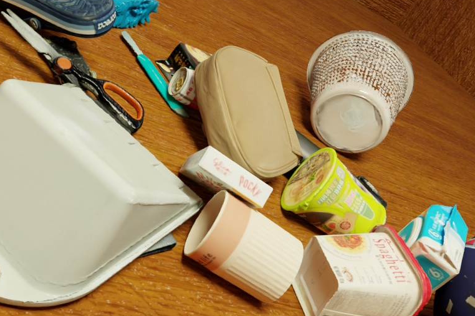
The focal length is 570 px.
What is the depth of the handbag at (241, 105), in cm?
84.0
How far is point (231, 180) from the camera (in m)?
0.671
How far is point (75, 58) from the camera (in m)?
0.764
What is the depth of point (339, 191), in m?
0.775
